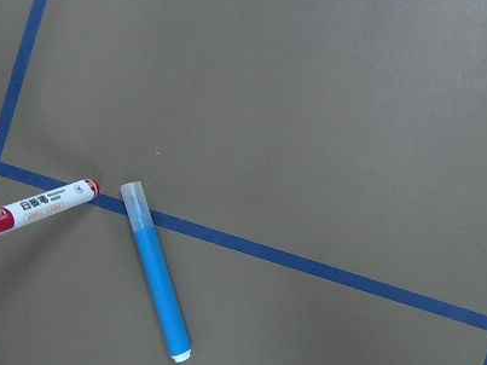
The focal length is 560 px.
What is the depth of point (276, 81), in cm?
41.1
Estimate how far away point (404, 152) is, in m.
0.41
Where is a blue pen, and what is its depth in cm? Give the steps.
Pixel: (162, 290)
Endpoints: (130, 183), (183, 360)
Size in pixels = sqrt((183 - 130)^2 + (360 - 183)^2) = 185 px
Physical size: about 13.3 cm
Distance = focal length * physical size / size in pixels = 560 * 13.3 / 185 = 40.3 cm
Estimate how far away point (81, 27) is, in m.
0.42
